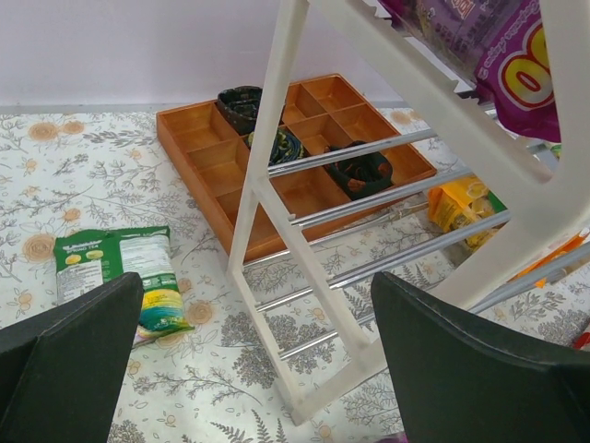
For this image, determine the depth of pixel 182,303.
41.9 cm
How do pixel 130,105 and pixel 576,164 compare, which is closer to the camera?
Pixel 576,164
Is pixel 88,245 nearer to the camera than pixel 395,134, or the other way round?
Pixel 88,245
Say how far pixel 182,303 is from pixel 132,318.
30.0 cm
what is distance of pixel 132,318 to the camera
13.2 cm
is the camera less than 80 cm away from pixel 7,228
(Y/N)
Y
